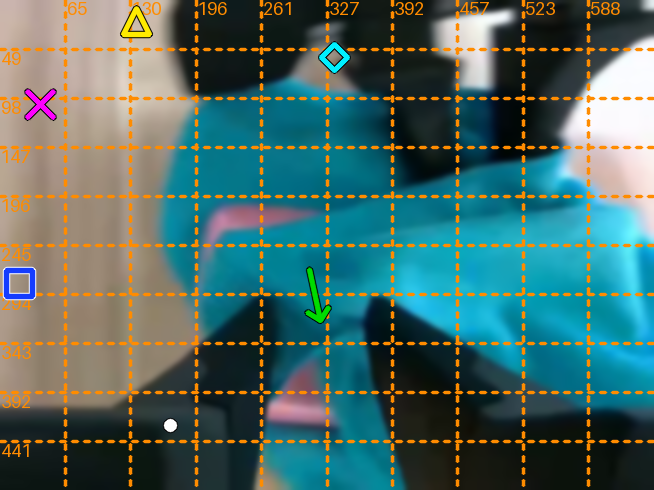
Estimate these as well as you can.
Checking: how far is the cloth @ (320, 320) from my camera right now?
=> 11.4 cm.
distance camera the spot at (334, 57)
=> 20.6 cm.
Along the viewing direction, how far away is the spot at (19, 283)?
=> 14.8 cm.
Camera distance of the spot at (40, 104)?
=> 17.2 cm.
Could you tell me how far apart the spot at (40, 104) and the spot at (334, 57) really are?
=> 12.9 cm.
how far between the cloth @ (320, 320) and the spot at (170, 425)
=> 8.0 cm.
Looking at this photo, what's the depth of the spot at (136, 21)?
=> 19.4 cm.
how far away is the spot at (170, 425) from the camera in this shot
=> 3.6 cm.
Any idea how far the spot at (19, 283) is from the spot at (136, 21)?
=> 12.7 cm.
